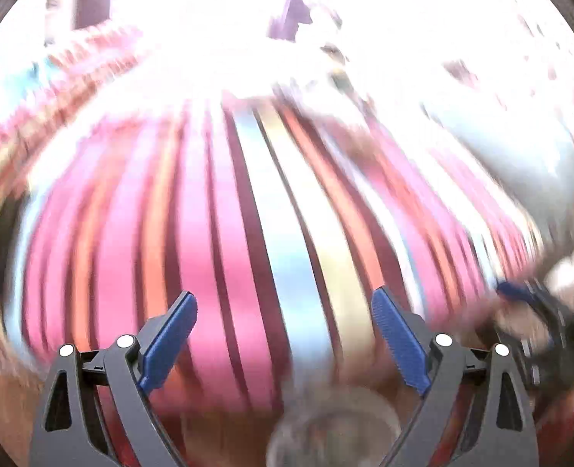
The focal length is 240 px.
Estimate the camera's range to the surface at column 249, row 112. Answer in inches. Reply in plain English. The z-distance from the camera to the surface at column 249, row 112 is 13in.
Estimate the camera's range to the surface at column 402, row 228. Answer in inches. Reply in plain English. The z-distance from the camera to the surface at column 402, row 228 is 9in.
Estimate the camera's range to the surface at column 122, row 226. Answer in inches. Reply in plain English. The z-distance from the camera to the surface at column 122, row 226 is 6in.
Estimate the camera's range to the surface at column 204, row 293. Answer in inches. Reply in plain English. The z-distance from the camera to the surface at column 204, row 293 is 6in.
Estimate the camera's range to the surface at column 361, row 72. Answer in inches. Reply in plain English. The z-distance from the camera to the surface at column 361, row 72 is 34in.
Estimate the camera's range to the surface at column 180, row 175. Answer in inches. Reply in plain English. The z-distance from the camera to the surface at column 180, row 175 is 8in.
